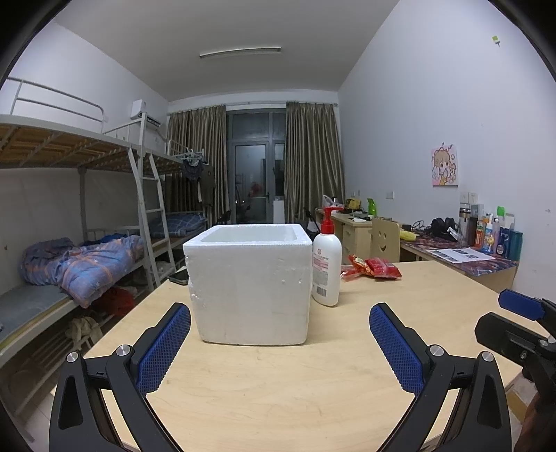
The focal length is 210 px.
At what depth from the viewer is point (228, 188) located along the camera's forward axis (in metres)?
3.763

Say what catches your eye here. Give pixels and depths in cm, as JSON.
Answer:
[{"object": "white foam box", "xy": [251, 283], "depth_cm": 27.5}, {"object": "dark phone", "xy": [179, 276], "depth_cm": 53.9}, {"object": "red cap", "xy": [328, 226], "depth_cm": 40.5}, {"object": "light wooden table", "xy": [278, 382], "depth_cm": 22.5}]

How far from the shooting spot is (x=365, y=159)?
261.7cm

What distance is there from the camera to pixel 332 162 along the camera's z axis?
360.0cm

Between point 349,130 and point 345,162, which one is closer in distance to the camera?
point 349,130

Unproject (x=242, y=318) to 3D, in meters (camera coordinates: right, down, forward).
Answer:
(-0.053, 0.108, 0.287)

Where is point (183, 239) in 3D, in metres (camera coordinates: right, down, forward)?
(-1.323, -0.041, 2.748)

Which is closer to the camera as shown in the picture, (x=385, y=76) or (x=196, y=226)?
(x=385, y=76)

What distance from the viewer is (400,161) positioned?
5.807 ft

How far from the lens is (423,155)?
1.394 m

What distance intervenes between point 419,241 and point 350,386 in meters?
1.056

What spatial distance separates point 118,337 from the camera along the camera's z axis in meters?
0.271

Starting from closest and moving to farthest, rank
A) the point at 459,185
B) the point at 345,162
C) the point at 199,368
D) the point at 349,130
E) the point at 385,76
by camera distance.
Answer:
1. the point at 199,368
2. the point at 459,185
3. the point at 385,76
4. the point at 349,130
5. the point at 345,162

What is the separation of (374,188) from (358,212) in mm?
386

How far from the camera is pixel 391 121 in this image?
1.805 m

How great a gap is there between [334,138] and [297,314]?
3.922 m

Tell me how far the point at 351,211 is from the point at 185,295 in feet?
9.004

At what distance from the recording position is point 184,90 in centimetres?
299.6
